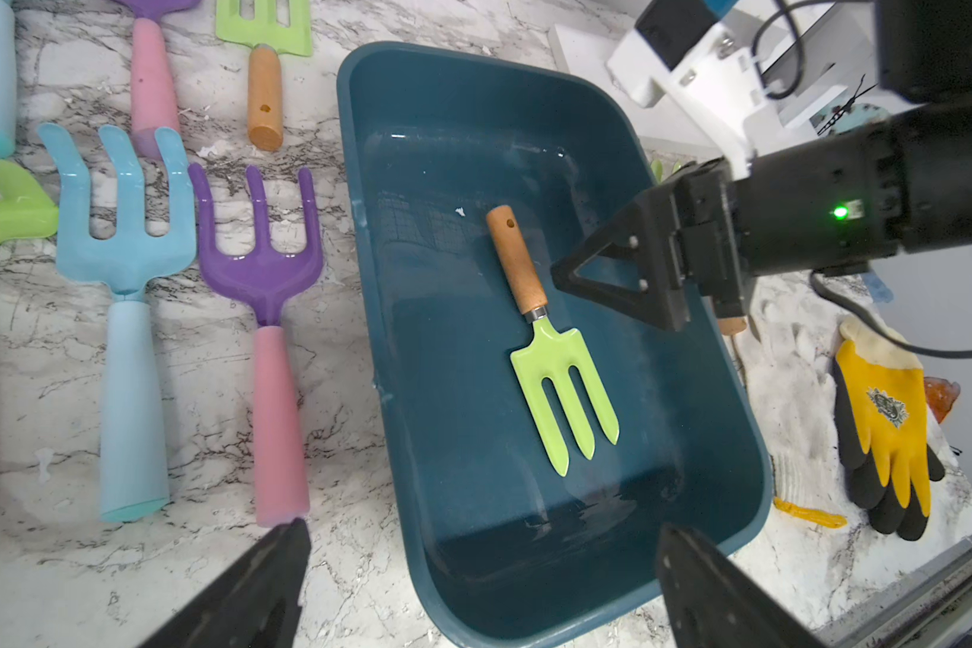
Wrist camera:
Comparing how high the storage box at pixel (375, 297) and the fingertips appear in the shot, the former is higher.
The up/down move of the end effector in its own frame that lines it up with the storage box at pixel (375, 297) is 0.002 metres up.
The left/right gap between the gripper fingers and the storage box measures 0.055 metres left.
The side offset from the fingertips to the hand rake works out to 0.051 metres right.
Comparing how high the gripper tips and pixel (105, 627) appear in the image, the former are higher.
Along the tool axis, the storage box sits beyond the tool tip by 0.126 metres.
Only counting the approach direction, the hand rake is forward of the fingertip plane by 0.204 metres.
